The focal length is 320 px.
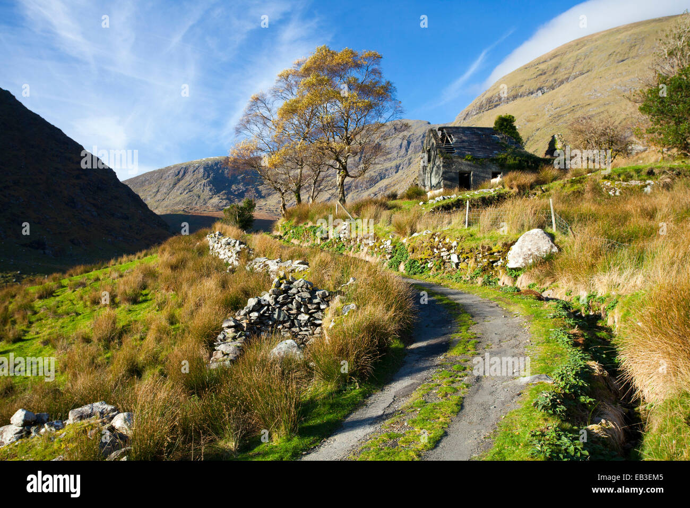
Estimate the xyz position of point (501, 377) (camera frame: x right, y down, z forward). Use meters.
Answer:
(2.58, 2.03, 5.24)

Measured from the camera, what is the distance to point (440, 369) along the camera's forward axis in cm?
584

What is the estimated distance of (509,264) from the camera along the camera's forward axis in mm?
11289

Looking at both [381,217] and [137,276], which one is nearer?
[137,276]

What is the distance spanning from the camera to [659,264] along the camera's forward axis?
6359 mm

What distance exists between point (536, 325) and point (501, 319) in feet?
3.13

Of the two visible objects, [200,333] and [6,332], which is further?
[6,332]

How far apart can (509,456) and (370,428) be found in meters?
1.69

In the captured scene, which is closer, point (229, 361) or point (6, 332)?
point (229, 361)

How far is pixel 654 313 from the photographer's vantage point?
4.75 m

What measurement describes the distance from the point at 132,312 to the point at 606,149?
119 ft

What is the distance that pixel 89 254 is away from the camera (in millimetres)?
48031

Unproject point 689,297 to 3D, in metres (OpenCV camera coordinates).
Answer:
(4.81, 0.61, 4.46)

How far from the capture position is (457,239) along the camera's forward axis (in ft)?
45.6

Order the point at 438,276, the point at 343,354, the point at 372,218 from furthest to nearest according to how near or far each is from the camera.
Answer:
the point at 372,218, the point at 438,276, the point at 343,354

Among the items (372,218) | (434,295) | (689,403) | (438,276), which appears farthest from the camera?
(372,218)

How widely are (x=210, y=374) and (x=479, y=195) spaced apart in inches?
787

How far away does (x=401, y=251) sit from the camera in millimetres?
16047

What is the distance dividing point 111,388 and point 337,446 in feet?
16.7

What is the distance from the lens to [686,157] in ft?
65.4

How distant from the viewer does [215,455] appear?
13.2 feet

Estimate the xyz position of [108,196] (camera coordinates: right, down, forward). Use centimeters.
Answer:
(-5076, -1225, 6844)
